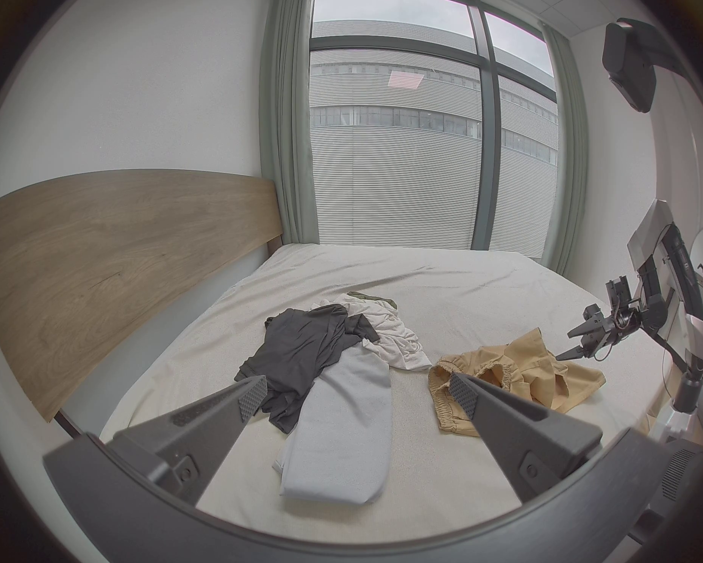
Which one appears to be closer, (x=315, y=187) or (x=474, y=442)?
(x=474, y=442)

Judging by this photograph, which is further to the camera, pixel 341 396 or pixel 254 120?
pixel 254 120

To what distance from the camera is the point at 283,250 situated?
1.242 m

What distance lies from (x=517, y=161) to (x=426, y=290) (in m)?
1.555

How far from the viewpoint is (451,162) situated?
1.303 m

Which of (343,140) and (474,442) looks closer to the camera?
(474,442)

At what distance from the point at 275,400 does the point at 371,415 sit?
17.4 cm

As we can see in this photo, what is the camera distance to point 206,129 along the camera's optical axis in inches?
23.10

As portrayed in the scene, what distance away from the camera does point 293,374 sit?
1.127 feet

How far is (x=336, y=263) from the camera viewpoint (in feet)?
3.406

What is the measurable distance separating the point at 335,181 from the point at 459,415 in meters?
1.525

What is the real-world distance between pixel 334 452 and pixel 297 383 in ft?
0.438

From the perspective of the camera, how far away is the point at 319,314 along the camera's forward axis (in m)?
0.543

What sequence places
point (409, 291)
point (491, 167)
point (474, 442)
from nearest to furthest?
point (474, 442)
point (409, 291)
point (491, 167)

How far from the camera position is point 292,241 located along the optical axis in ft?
4.671

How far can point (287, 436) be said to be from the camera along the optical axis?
26.3 centimetres

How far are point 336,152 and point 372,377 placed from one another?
1487mm

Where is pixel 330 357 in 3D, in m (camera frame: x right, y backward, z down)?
(-0.045, -0.403, 0.162)

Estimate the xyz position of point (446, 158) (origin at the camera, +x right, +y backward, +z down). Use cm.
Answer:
(74.2, -129.4, -96.6)

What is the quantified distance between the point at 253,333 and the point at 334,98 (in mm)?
1633

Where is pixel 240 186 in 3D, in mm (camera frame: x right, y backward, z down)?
(-555, -843, -474)

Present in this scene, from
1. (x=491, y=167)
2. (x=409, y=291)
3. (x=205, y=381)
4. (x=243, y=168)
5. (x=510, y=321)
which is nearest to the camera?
(x=205, y=381)

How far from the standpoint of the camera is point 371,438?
0.873 ft
